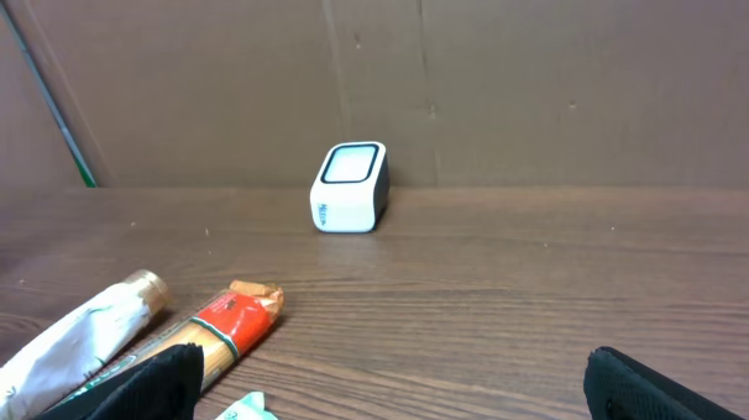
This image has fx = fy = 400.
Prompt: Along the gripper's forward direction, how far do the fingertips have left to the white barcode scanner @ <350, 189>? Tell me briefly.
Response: Around 41.9 cm forward.

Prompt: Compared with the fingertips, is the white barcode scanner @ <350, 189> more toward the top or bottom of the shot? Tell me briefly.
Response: The white barcode scanner @ <350, 189> is closer to the top edge than the fingertips.

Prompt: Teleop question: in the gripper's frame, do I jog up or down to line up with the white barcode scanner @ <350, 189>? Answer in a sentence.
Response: Move down.

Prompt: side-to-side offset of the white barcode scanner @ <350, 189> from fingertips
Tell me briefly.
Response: 5.7 cm to the left, more or less.

